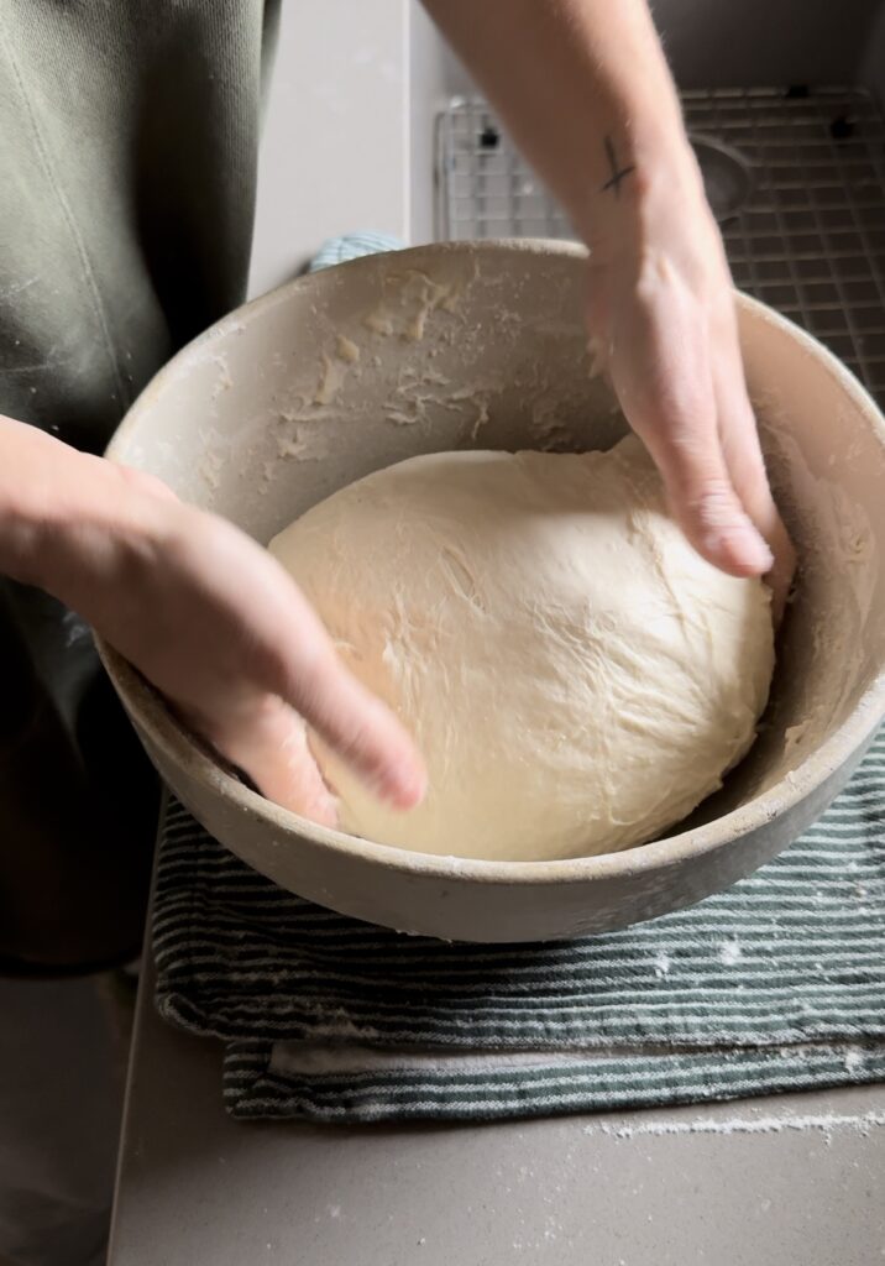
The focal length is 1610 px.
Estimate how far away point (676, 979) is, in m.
0.661
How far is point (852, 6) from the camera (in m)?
1.016
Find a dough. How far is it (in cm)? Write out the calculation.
Position in the image: (533, 649)
Edges: (313, 509), (727, 768)
Size in the image = sqrt((727 - 313)**2 + (768 - 509)**2) = 488 px
Physical size ~ 21.0 cm
Distance = focal length * physical size / size in the image = 1610 * 21.0 / 488 = 69.3 cm
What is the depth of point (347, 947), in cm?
66.4
